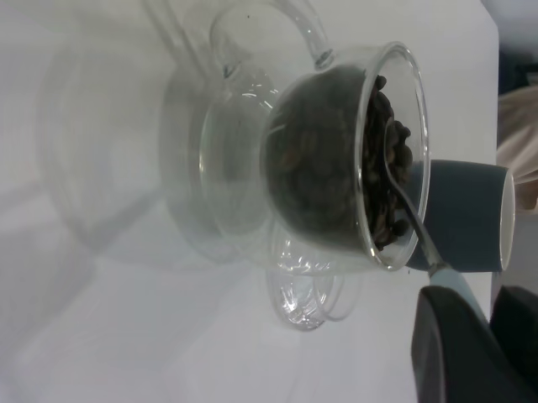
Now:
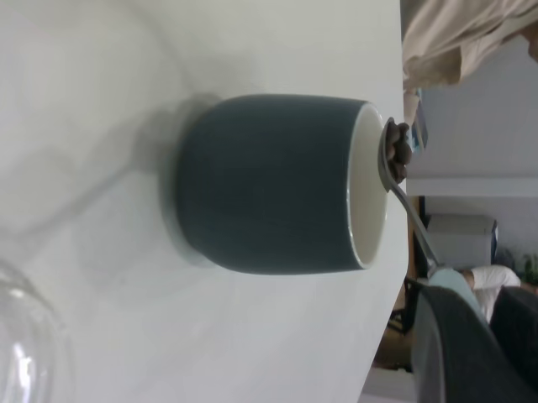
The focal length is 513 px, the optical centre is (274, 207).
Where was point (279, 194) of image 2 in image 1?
[455, 212]
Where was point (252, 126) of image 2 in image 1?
[438, 174]
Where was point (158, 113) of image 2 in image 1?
hidden
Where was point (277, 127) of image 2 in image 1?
[455, 175]
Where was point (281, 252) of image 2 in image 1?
[450, 249]
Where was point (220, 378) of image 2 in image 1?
[380, 351]
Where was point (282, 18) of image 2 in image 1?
[434, 126]
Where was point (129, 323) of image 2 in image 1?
[353, 277]
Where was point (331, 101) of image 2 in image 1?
[487, 166]
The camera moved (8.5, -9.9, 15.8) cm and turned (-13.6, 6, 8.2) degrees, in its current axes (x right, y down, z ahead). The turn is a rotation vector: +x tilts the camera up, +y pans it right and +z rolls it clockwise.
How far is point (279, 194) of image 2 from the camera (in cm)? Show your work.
Same point in image 1: (455, 212)
Lens distortion: small
With the camera's turn undone = (455, 212) rotated by (13.6, -6, -8.2) degrees = (391, 68)
Shift in y = 68 - 194 = -126 px
Pixels from centre = 68 - 207 = -139 px
Depth = (focal length * move down - pixels from centre * move ahead) / shift = (513 * (-9.9) - (-139) * 15.8) / (-126) = (-5078.7 - (-2196.2)) / (-126) = -2882.5 / (-126) = 22.9 cm
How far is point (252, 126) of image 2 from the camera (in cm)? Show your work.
Same point in image 1: (438, 174)
Lens distortion: small
With the camera's turn undone = (438, 174) rotated by (13.6, -6, -8.2) degrees = (372, 30)
Shift in x = 372 - 252 = 120 px
Pixels from centre = 372 - 274 = 98 px
Depth = (focal length * move right - pixels from centre * move ahead) / shift = (513 * 8.5 - 98 * 15.8) / 120 = (4360.5 - 1548.4) / 120 = 2812.1 / 120 = 23.4 cm
